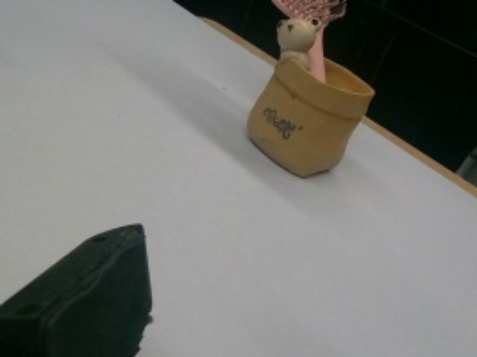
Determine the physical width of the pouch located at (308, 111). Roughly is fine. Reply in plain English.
The pouch located at (308, 111) has a width of 76 millimetres.

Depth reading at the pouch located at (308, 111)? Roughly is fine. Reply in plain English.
Looking through the camera, the pouch located at (308, 111) is about 283 millimetres away.

